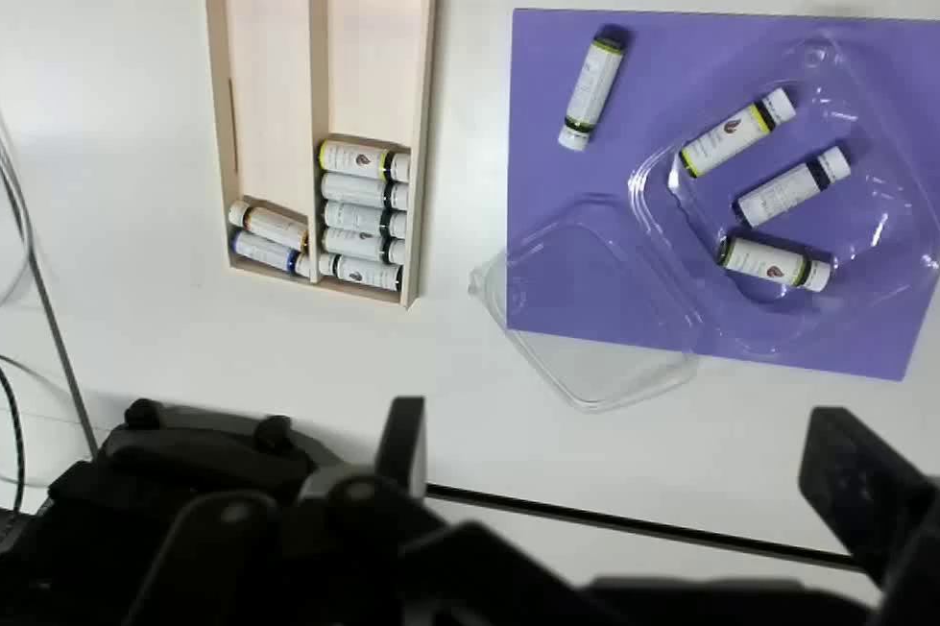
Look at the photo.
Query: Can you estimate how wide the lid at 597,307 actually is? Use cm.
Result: 14.0 centimeters
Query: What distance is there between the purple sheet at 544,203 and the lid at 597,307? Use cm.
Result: 10.2 centimeters
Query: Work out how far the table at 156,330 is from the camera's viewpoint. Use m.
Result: 0.739 meters
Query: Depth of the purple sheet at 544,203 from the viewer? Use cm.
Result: 57.2 centimeters
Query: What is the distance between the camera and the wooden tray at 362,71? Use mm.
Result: 556 millimeters
